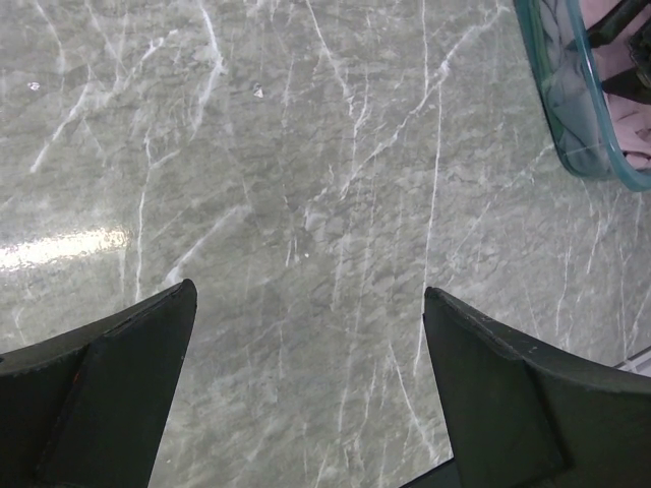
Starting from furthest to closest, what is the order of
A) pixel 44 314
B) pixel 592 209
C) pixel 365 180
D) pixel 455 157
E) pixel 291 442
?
pixel 592 209 → pixel 455 157 → pixel 365 180 → pixel 291 442 → pixel 44 314

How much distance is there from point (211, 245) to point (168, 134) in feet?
0.33

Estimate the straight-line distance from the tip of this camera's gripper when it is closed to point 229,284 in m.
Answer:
0.22

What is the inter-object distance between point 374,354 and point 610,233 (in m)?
0.42

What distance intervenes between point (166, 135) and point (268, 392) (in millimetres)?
242

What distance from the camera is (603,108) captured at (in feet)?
1.48

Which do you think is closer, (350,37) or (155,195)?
(155,195)

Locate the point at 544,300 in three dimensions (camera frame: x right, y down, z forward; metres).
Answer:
(0.283, 0.069, 0.508)

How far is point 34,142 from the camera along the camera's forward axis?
0.30 meters

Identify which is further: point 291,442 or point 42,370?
point 291,442

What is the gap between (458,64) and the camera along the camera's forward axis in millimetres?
475

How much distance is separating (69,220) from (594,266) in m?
0.63

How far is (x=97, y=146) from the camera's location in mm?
316

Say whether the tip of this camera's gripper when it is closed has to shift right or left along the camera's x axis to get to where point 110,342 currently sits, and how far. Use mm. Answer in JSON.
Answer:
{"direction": "left", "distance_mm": 44}

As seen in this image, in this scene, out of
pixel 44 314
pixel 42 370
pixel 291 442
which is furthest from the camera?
pixel 291 442

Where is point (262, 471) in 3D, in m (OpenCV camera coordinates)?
(-0.054, 0.200, 0.351)

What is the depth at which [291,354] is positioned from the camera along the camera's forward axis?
14.53 inches

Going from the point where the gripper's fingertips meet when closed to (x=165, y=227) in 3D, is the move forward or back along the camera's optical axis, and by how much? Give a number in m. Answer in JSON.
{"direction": "forward", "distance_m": 0.183}

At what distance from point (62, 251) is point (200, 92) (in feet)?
0.57

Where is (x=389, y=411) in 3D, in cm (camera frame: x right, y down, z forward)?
(6.7, 16.9, 40.6)

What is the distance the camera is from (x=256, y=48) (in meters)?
0.38

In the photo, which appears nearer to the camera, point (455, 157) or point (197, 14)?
point (197, 14)

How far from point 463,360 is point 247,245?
275 mm

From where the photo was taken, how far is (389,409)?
0.41 metres

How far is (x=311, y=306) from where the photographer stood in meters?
0.38

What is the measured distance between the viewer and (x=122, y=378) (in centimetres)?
9.8

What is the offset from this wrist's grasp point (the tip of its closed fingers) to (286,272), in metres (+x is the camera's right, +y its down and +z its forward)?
(-0.029, 0.007, 0.223)
